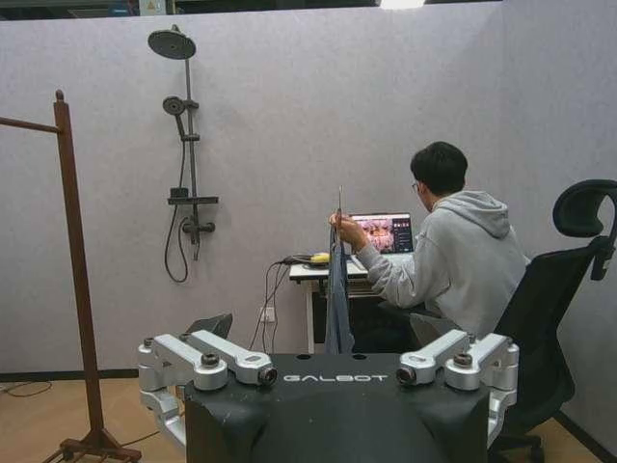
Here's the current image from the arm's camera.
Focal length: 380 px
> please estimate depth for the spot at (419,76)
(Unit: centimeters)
217.5 cm
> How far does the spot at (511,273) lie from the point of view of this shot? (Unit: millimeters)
1222 mm
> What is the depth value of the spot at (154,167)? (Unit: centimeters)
225.8 cm
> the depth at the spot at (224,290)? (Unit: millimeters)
2326 mm
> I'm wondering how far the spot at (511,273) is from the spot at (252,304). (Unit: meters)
1.519 m
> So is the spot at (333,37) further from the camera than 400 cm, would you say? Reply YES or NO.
NO
